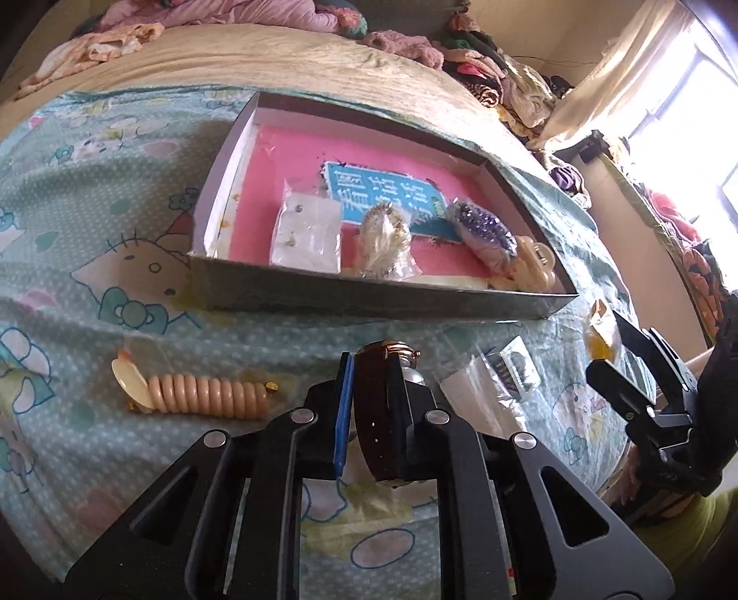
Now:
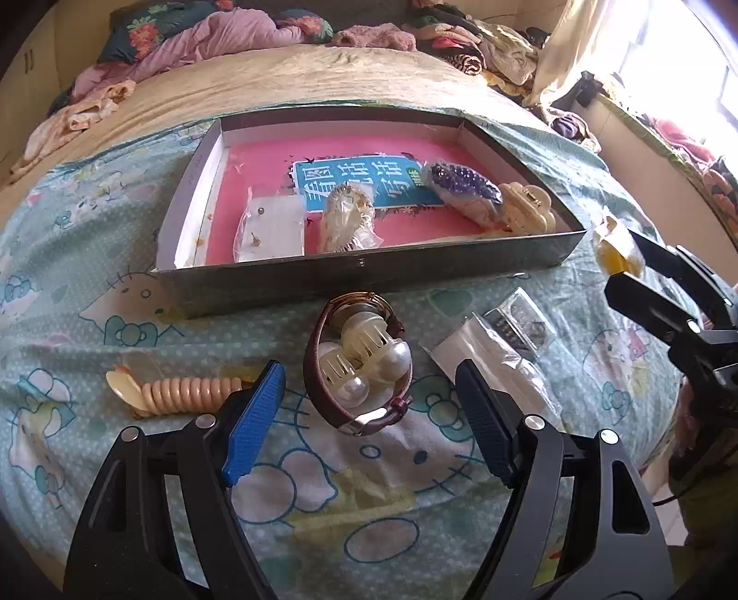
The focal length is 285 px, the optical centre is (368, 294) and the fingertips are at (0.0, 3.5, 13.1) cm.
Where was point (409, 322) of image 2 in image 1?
[426, 351]
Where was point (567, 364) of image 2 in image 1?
[541, 407]
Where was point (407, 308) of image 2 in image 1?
[426, 338]
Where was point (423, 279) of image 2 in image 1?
[440, 314]
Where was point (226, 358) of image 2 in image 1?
[252, 362]
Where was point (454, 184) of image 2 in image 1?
[476, 227]
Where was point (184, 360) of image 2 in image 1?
[202, 357]
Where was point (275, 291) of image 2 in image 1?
[311, 302]
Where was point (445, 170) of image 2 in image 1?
[472, 212]
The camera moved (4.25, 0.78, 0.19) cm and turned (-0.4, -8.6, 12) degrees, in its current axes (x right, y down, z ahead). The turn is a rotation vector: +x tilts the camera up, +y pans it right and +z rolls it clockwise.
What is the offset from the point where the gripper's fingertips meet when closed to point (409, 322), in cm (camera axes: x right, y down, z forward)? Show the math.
Same point in image 1: (426, 351)
Lens distortion: small
With the camera's turn undone = (426, 351) rotated by (0.4, 8.6, -12) degrees = (483, 333)
Shift in x = 483 − 409 = 74 px
Pixels from centre = 483 − 368 = 115 px
Depth = (focal length × move right − pixels from centre × move ahead) ÷ shift = (285 × 4.25 − 115 × 0.19) ÷ 74 = (1211.25 − 21.85) ÷ 74 = 1189.4 ÷ 74 = 16.1 cm
Right of the camera = (x − centre x) × depth ÷ focal length = (409 − 368) × 16.1 ÷ 285 = 2.3 cm
Down from the camera = (y − centre y) × depth ÷ focal length = (322 − 294) × 16.1 ÷ 285 = 1.6 cm
From the fingertips = (right, down, depth) − fingertips = (2.3, 1.6, 16.1) − (0.0, 3.5, 13.1) = (2.3, -1.9, 3.0) cm
If I closed now, would that point be between the fingertips? no
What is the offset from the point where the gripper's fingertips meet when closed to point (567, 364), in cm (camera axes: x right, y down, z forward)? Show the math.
Same point in image 1: (541, 407)
Lens distortion: too large to triangulate
Estimated depth ≈ 16.3 cm
Right of the camera ≈ 14.3 cm
Down from the camera ≈ 5.0 cm
From the fingertips = (right, down, depth) − fingertips = (14.3, 5.0, 16.3) − (0.0, 3.5, 13.1) = (14.3, 1.5, 3.2) cm
If I closed now, would that point be between the fingertips? no
